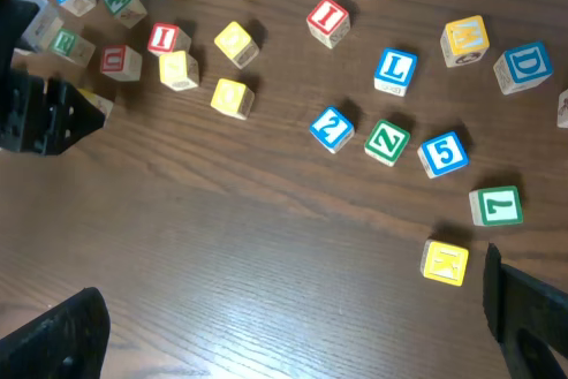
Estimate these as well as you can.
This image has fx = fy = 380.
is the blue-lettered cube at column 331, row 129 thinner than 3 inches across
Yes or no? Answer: yes
